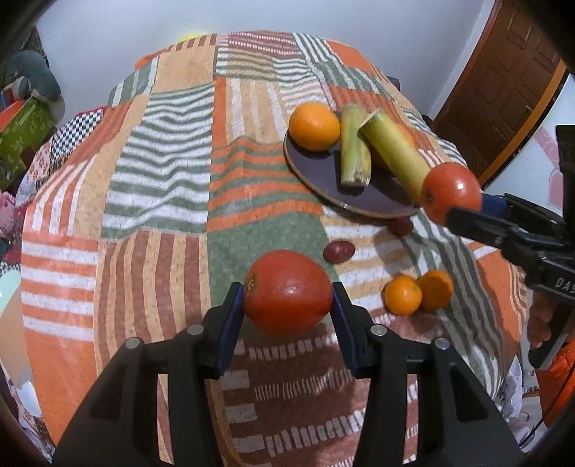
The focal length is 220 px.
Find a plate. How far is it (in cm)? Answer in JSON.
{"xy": [323, 176], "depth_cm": 23.5}
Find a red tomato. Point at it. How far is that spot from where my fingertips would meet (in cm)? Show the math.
Where the fingertips would meet: at (287, 289), depth ≈ 13.1 cm
Red tomato: at (288, 292), depth ≈ 9.5 cm
Forward = object depth - fingertip depth = 9.5 - 13.1 = -3.6 cm
Right of the fingertips ≈ 0.0 cm
Down from the fingertips ≈ -0.8 cm
Straight-line distance = √(forward² + right² + down²) = √((-3.6)² + 0.0² + (-0.8)²) = 3.7 cm
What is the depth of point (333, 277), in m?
0.18
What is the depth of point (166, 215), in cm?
18.5
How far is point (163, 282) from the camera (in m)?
0.15
